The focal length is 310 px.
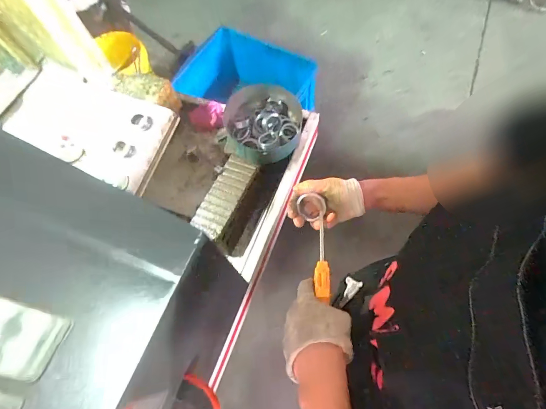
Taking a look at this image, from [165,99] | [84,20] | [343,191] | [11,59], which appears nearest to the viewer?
[343,191]

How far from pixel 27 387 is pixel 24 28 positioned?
3.896 feet

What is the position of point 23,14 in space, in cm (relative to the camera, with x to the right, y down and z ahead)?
(-75.7, -57.8, 98.9)

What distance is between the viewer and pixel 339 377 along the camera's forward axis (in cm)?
31.6

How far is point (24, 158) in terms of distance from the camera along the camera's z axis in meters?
0.29

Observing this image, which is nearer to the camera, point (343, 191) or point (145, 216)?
point (145, 216)

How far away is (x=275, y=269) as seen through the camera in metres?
1.39

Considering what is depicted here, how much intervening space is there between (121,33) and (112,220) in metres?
1.63

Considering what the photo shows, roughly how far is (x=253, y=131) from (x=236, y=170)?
0.11 metres

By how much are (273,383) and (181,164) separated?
3.322 feet

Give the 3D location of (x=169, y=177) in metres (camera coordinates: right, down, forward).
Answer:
(-0.302, -0.079, 0.932)

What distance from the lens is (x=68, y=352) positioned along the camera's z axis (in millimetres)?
296

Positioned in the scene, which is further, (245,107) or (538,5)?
(538,5)

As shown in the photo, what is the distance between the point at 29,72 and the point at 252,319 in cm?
119.6

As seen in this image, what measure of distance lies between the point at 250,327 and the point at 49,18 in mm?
1257

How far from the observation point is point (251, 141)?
31.14 inches

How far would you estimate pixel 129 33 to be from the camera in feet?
5.19

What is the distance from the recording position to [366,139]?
1.73 meters

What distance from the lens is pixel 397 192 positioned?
0.51m

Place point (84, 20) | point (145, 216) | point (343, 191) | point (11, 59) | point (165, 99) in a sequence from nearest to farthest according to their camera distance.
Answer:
point (145, 216)
point (343, 191)
point (165, 99)
point (11, 59)
point (84, 20)

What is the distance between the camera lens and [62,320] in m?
0.29

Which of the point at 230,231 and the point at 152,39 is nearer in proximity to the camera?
the point at 230,231

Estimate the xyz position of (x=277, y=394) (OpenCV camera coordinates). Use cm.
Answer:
(2.1, 80.6, 132.8)
